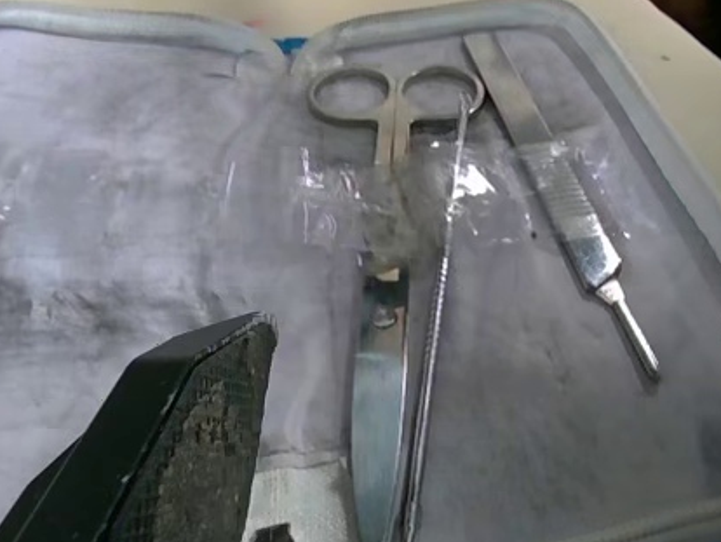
How far do you reckon the flat handle seen at (577, 229) is from point (110, 422)? Roughly is fine. -> 4 inches
need distance point (68, 86) to point (314, 511)
Roughly is fine. -> 5 inches
Judging from the image, how far is the thin probe seen at (434, 347) from point (377, 173)? Roughly is fine. -> 2 inches
